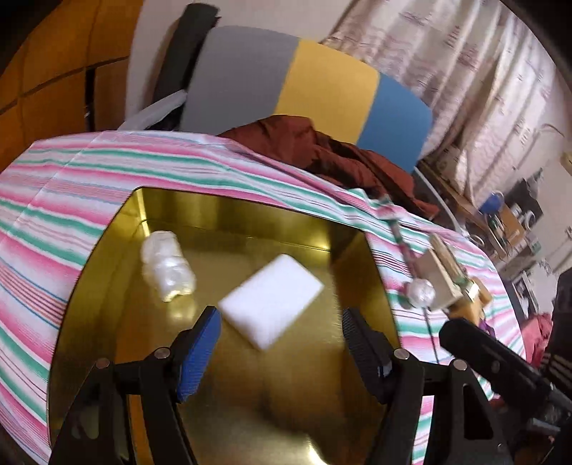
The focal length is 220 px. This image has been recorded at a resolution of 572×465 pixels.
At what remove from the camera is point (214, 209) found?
23.0cm

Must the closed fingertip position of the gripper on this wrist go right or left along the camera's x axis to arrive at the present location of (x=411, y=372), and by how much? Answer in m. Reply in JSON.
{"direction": "right", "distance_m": 0.047}

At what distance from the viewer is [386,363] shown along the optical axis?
0.068 m

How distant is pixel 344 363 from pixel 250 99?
0.893 metres

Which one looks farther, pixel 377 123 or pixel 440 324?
pixel 377 123

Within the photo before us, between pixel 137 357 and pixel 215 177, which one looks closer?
pixel 137 357

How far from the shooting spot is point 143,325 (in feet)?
0.525

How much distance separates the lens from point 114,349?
0.444ft

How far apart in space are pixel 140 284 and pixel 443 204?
1.066 meters

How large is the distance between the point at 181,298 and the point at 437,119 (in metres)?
1.385

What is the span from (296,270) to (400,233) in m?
0.258

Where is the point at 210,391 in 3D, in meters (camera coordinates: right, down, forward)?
(-0.058, 0.116, 0.145)

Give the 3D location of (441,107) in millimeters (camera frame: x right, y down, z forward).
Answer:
(882, -780, 769)

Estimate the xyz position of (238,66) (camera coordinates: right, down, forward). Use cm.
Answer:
(-16.4, -71.3, 62.2)

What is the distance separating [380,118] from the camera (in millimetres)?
775

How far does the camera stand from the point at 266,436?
132 mm

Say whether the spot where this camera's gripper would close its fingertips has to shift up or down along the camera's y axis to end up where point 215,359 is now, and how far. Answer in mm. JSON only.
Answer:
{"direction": "down", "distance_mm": 58}

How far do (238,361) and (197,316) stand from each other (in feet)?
0.182

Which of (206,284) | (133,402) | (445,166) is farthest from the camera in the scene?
(445,166)

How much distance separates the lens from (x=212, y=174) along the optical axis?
1.031 feet

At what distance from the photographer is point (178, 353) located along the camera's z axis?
0.073 metres

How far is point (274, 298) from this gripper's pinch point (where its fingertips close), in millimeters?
70

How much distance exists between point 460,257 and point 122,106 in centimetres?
167.6

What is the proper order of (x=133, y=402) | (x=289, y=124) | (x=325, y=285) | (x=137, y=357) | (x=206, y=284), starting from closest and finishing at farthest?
(x=133, y=402) → (x=137, y=357) → (x=206, y=284) → (x=325, y=285) → (x=289, y=124)

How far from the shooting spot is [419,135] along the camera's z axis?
0.820 meters

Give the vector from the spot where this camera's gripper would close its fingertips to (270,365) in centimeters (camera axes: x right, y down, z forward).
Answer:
(-0.9, 6.8, 4.5)

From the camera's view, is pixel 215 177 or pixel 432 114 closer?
pixel 215 177
